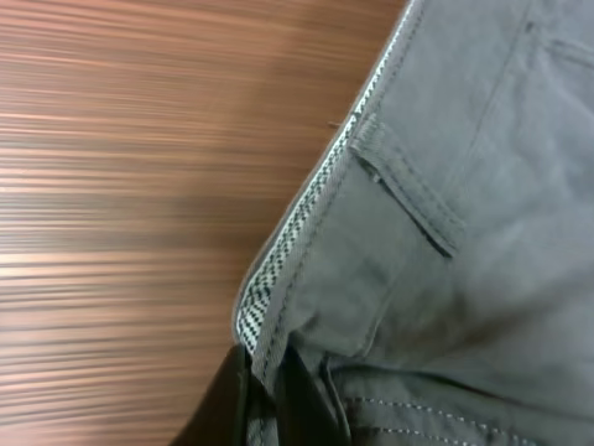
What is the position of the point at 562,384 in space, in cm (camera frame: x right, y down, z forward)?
(9.0, 5.5, 14.2)

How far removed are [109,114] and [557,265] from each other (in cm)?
15.4

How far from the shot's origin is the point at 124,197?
0.339ft

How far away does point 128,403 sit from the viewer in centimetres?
9.8

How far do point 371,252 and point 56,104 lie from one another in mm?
97

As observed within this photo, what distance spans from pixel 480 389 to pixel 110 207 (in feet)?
0.408

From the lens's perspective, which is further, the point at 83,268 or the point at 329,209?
the point at 329,209

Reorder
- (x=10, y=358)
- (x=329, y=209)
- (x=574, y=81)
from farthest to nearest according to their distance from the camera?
(x=574, y=81) > (x=329, y=209) > (x=10, y=358)

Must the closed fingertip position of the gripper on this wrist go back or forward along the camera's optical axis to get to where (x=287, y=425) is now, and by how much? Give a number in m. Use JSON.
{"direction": "back", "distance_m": 0.034}

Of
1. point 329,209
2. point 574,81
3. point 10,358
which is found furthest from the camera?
point 574,81

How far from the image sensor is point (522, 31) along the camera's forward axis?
0.154 m

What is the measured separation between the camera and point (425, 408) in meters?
0.123

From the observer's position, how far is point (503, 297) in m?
0.136

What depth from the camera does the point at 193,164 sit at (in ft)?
0.362

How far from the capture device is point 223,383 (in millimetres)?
72

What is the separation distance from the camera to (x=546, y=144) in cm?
15.1

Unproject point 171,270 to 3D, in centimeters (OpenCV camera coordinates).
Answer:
(-3.4, 1.3, 10.5)

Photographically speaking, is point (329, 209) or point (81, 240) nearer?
point (81, 240)

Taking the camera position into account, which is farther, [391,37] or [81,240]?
[391,37]

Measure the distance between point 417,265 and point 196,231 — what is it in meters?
0.068

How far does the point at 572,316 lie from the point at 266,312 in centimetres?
11.1

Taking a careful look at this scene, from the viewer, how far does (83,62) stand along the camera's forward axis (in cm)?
10.4

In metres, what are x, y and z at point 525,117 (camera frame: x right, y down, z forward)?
(0.082, -0.038, 0.150)

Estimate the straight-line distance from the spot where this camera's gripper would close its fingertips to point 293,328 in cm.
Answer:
1.8

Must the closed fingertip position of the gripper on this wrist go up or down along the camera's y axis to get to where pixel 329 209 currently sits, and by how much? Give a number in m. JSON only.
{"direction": "up", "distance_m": 0.038}

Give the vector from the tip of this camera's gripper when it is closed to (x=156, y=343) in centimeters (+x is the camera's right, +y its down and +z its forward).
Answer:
(-2.9, -0.2, 0.7)

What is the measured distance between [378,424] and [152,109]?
110 millimetres
